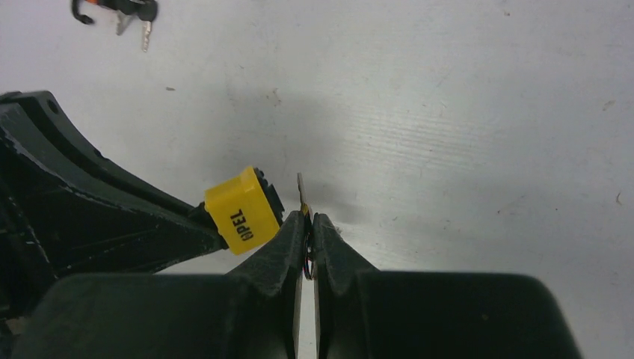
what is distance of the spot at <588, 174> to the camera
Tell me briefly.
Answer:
Somewhere near 8.0 inches.
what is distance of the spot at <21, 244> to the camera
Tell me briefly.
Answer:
Somewhere near 5.6 inches.
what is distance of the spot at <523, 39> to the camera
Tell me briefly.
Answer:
Somewhere near 8.5 inches.
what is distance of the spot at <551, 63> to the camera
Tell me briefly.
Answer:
Somewhere near 8.3 inches.
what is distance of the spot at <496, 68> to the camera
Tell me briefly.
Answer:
Somewhere near 8.8 inches.
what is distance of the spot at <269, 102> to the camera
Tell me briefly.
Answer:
Somewhere near 11.5 inches.
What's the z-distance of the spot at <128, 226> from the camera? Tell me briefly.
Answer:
It's roughly 6.7 inches from the lens.
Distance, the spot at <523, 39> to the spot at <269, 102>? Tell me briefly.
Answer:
Just about 7.8 inches.
